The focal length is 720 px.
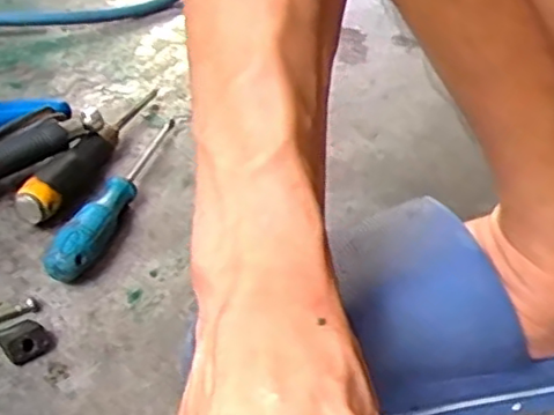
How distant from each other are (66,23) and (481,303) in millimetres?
551

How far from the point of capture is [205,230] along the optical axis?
0.286 metres

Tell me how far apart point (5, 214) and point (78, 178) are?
0.184ft

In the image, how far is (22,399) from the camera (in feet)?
1.215

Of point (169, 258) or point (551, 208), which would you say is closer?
point (551, 208)

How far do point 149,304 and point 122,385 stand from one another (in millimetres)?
63

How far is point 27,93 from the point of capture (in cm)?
62.8

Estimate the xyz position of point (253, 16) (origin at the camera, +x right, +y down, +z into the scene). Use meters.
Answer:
(-0.009, -0.076, 0.289)

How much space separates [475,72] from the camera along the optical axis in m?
0.258

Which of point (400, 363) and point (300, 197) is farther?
point (400, 363)

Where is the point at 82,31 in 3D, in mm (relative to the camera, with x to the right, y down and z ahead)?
(-200, -182, 732)

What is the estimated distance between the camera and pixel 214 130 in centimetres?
28.9

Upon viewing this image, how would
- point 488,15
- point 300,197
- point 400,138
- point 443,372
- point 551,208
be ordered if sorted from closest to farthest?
point 488,15, point 300,197, point 551,208, point 443,372, point 400,138

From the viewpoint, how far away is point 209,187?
0.953ft

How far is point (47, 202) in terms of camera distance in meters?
0.467

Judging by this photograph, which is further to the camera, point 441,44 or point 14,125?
point 14,125

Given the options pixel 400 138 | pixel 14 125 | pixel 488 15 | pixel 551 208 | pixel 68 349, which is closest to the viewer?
pixel 488 15

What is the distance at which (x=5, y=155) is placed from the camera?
49.0cm

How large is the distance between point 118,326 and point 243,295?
173 millimetres

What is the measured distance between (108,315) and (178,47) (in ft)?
1.223

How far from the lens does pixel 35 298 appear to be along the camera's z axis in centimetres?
42.4

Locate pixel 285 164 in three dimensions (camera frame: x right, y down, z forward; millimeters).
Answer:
(3, -16, 275)

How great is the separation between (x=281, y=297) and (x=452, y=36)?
0.108 meters
